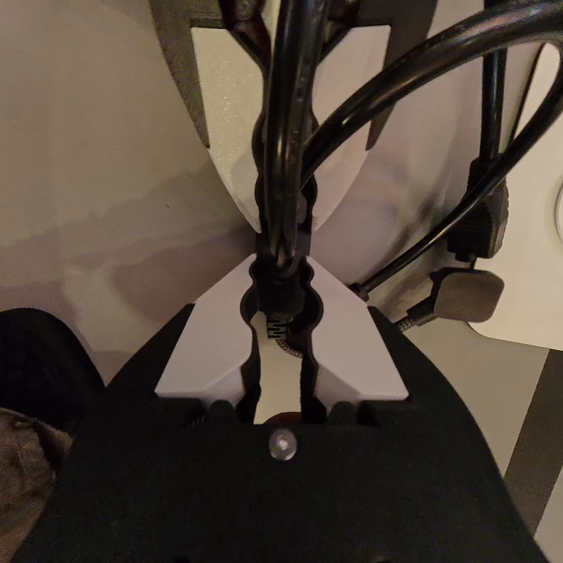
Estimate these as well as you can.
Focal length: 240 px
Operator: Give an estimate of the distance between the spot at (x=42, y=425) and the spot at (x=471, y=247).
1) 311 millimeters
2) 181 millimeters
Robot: 1)
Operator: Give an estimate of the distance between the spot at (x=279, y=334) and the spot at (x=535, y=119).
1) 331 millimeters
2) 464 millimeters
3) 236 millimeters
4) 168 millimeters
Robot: 4)
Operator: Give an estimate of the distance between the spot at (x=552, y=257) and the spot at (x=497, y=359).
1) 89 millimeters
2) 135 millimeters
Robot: 1)
